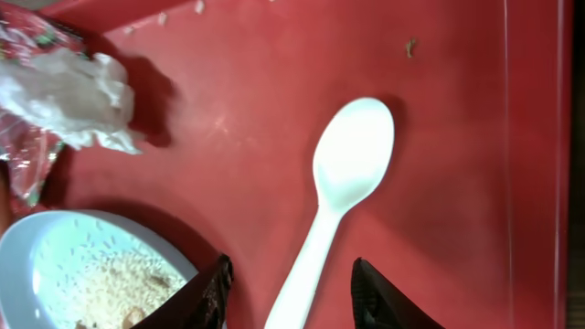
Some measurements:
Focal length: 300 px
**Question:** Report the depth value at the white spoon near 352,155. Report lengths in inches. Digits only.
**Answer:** 5

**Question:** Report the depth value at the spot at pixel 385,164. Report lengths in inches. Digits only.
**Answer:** 5

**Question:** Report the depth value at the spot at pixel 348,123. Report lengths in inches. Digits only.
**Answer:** 5

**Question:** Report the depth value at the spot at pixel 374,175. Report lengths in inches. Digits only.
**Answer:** 5

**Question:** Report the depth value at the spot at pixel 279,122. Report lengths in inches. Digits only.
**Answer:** 6

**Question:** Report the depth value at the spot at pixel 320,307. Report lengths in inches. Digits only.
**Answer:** 7

